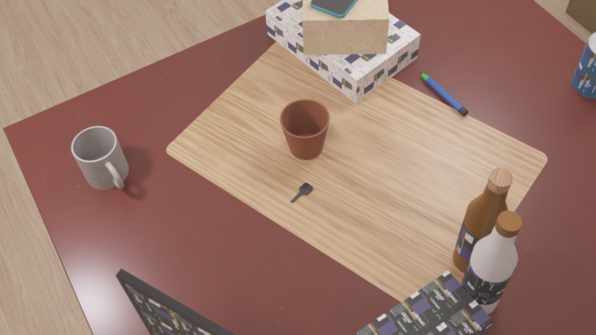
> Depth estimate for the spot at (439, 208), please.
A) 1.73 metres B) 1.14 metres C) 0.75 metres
B
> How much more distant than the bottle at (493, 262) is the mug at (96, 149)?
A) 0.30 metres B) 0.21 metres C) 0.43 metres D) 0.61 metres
A
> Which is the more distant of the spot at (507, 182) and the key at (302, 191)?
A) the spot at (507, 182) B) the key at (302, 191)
B
